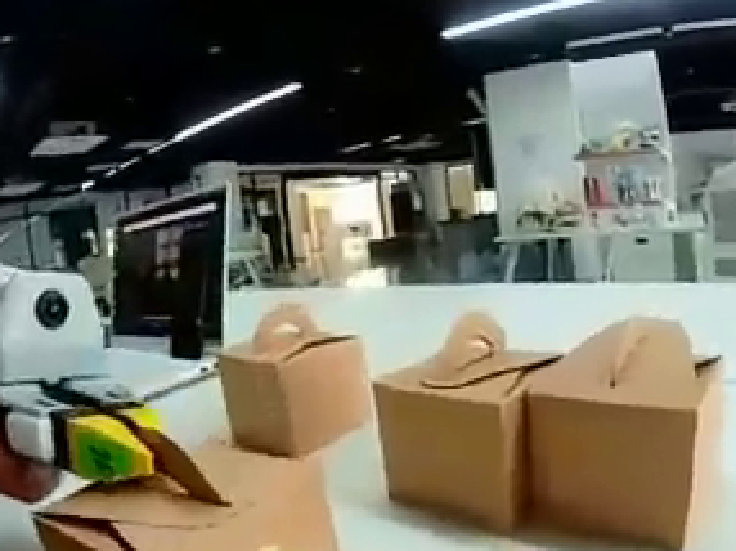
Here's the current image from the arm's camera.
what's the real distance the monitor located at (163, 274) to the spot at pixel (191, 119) Just about 465 centimeters.
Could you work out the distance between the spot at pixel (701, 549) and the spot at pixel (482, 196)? They're about 512 centimeters apart.
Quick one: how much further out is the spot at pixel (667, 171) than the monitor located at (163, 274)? It's 266 centimeters farther away.
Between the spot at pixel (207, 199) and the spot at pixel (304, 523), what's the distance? Looks like 63 centimeters.
